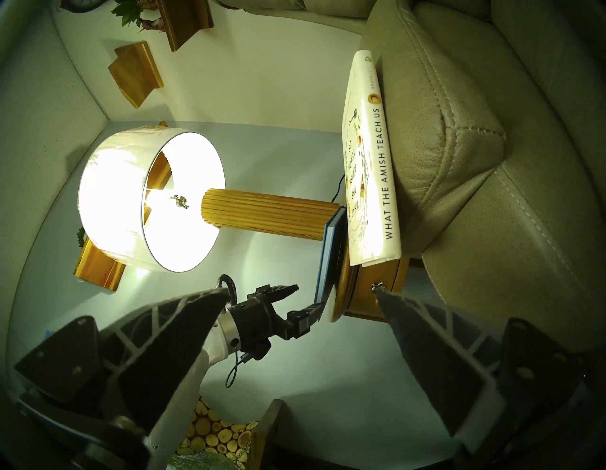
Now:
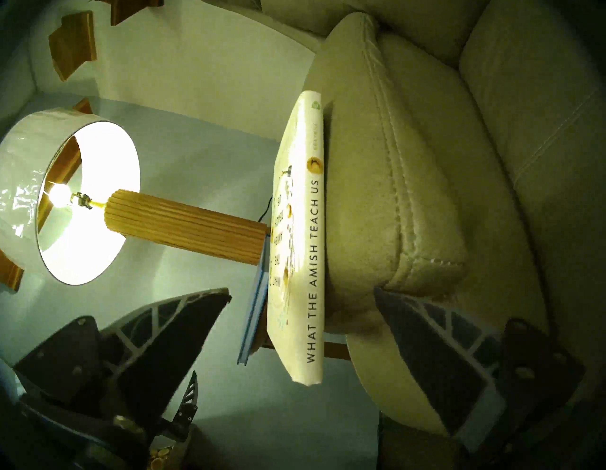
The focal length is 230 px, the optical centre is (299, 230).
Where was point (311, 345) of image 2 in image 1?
[388, 225]
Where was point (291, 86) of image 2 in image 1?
[345, 76]
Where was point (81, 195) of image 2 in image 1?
[177, 197]
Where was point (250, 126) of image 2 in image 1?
[312, 122]
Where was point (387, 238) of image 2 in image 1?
[434, 121]
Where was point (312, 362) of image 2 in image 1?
[391, 238]
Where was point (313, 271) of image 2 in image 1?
[383, 171]
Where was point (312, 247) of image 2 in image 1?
[380, 155]
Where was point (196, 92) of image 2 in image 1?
[259, 100]
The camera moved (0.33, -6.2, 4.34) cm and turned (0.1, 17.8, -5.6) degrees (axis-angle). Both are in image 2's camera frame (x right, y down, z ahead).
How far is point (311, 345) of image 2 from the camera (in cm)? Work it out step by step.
Match in image 1: (388, 225)
Lens distortion: small
Without the rotation = (388, 225) rotated by (-0.1, -17.8, 5.6) degrees = (313, 230)
Parallax in y = 230 − 345 = -115 px
Pixels from centre = 230 − 230 = 0 px
Depth = (focal length × move down − pixels from centre × move ahead) / parallax = (230 × (-6.2) − 0 × 4.34) / (-115) = (-1426 − 0) / (-115) = -1426 / (-115) = 12.4 cm
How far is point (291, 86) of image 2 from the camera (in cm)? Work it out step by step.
Match in image 1: (345, 76)
Lens distortion: too large to triangulate
Depth by eye ≈ 103.4 cm
